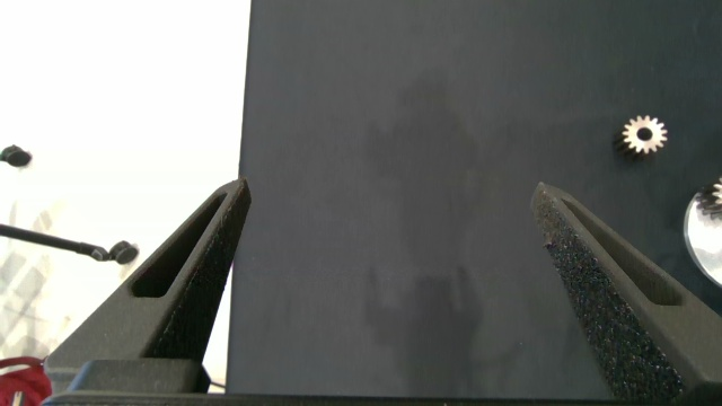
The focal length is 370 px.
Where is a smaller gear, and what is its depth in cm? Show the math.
Location: (643, 137)
Endpoints: (625, 127), (659, 148)
Size in pixels = sqrt((659 - 625)**2 + (148 - 127)**2) = 40 px
Physical size ~ 4.1 cm
Distance = focal length * physical size / size in pixels = 370 * 4.1 / 40 = 37.9 cm
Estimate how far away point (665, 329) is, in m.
0.071
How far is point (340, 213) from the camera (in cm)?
46.9
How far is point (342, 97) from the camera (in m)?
0.493
